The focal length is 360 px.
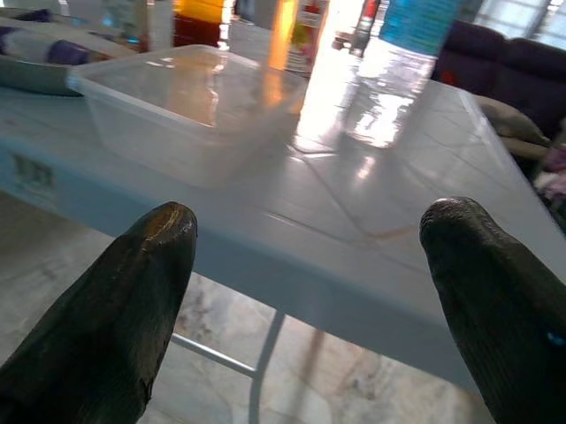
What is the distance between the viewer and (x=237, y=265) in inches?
8.21

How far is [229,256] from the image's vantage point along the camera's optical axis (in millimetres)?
207

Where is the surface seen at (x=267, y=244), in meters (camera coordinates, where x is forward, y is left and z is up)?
(0.202, 0.009, -0.021)

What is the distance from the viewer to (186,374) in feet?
2.882

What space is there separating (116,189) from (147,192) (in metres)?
0.018

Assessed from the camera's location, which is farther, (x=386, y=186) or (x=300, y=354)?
(x=300, y=354)

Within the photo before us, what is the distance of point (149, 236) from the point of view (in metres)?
0.074

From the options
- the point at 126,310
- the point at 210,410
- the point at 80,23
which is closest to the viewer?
the point at 126,310

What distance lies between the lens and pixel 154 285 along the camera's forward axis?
7.1 centimetres

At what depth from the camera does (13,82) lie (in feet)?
0.891

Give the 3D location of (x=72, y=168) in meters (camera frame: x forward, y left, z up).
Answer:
(0.216, 0.127, 0.024)

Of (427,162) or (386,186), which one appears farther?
(427,162)

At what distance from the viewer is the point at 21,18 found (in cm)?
34.3

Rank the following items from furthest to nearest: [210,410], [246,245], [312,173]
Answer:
[210,410]
[312,173]
[246,245]

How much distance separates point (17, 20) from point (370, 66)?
33.1 cm

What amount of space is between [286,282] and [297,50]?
10.20 inches

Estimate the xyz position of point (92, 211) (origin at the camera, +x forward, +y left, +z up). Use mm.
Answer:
(222, 119, -3)

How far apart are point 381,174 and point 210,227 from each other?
0.177 meters

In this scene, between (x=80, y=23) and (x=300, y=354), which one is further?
(x=300, y=354)

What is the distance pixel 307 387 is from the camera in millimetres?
920

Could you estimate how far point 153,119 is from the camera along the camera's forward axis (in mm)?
204

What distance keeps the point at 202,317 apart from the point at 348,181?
0.844m

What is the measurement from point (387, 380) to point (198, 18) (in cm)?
98.1
